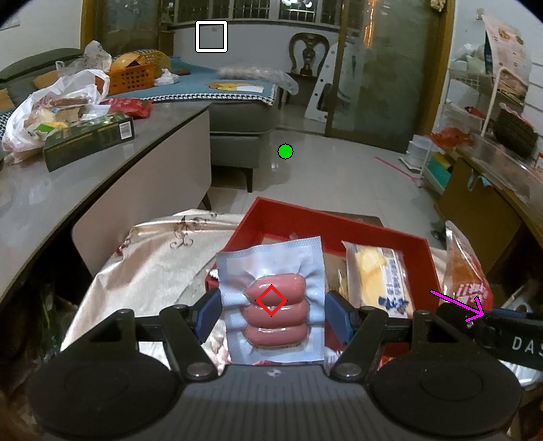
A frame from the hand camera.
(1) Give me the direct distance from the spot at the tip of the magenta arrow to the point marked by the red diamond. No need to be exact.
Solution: about 13 cm
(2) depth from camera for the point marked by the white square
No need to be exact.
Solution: about 223 cm
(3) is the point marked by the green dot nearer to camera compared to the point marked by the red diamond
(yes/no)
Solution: no
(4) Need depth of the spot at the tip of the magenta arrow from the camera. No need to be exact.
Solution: about 10 cm
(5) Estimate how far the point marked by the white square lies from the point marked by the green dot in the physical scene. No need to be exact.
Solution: about 220 cm
